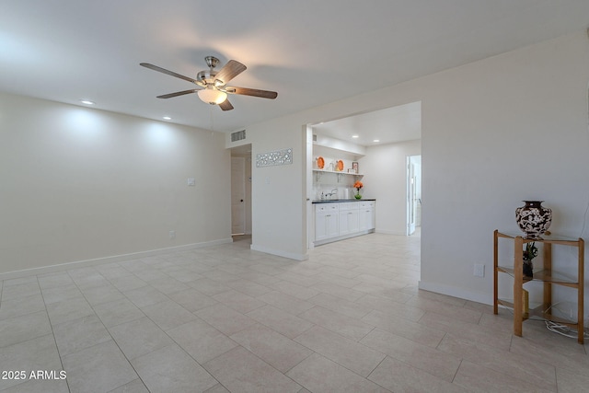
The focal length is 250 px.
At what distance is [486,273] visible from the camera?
2.55m

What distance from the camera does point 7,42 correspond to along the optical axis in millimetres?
2238

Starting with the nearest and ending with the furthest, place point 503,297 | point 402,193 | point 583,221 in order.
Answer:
point 583,221
point 503,297
point 402,193

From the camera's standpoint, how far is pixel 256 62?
2584 mm

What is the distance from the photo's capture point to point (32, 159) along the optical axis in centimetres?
358

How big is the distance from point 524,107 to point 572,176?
727 mm

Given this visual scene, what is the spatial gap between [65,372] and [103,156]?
11.6 ft

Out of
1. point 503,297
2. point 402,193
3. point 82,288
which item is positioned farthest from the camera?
point 402,193

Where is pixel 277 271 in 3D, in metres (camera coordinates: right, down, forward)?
(-0.25, 1.10, 3.69)

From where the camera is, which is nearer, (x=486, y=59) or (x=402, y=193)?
(x=486, y=59)

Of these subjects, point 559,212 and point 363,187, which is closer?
point 559,212

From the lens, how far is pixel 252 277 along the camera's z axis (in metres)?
3.41

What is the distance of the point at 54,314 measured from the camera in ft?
7.82

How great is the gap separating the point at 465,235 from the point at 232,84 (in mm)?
3246

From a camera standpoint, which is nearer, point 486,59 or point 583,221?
point 583,221

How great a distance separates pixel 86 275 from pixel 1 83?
104 inches

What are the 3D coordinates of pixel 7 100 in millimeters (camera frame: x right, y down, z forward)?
(-3909, -1305, 3416)

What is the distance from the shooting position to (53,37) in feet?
7.10

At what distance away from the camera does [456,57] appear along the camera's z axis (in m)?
2.48

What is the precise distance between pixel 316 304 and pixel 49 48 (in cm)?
354

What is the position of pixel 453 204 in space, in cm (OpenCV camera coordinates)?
(173, 9, 273)

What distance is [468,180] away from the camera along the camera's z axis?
264 centimetres

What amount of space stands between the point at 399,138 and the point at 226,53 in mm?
5076
